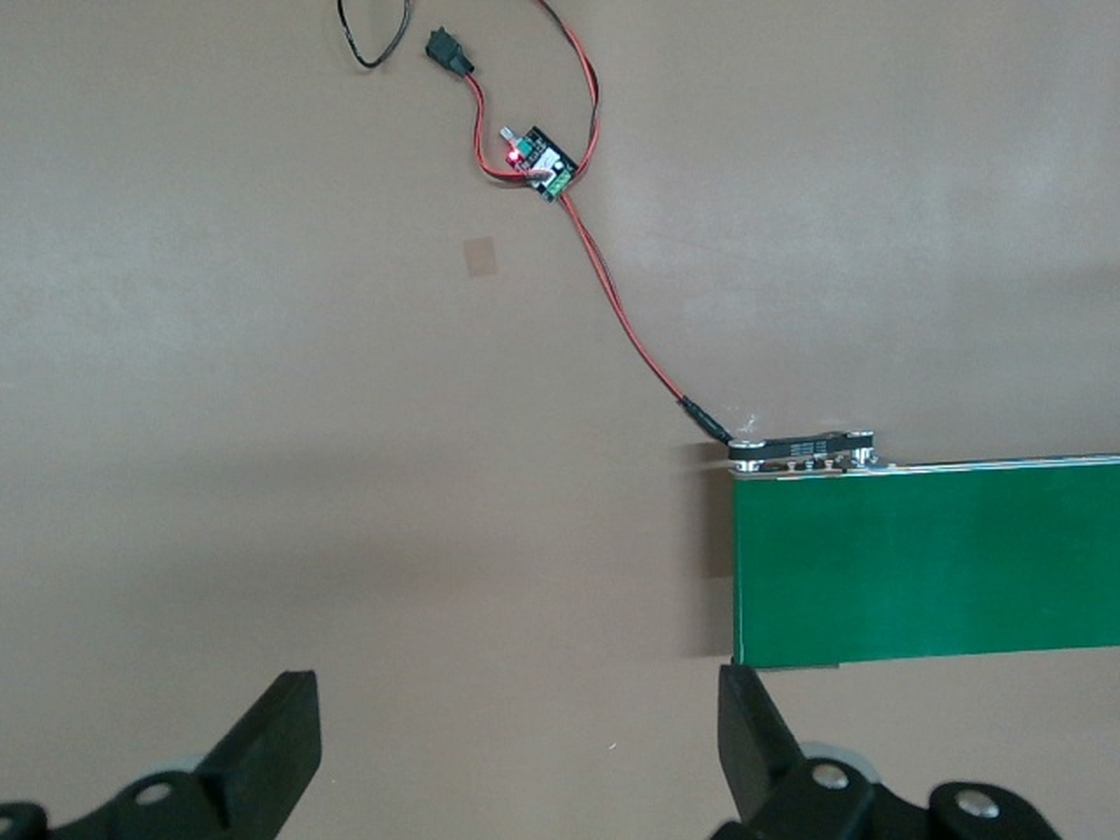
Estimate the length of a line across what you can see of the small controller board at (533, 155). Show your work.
Physical span: about 6.5 cm
Endpoints: (505, 128), (566, 186)
Span in the image = sqrt((566 - 505)^2 + (186 - 128)^2) = 84 px
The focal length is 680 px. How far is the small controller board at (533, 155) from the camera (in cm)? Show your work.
Distance from the camera = focal length * physical span / span in the image = 680 * 6.5 / 84 = 52.6 cm
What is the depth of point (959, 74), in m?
0.537
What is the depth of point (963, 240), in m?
0.554
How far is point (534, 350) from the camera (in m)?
0.555
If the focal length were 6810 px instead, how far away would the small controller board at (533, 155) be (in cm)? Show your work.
Distance from the camera = focal length * physical span / span in the image = 6810 * 6.5 / 84 = 527.0 cm
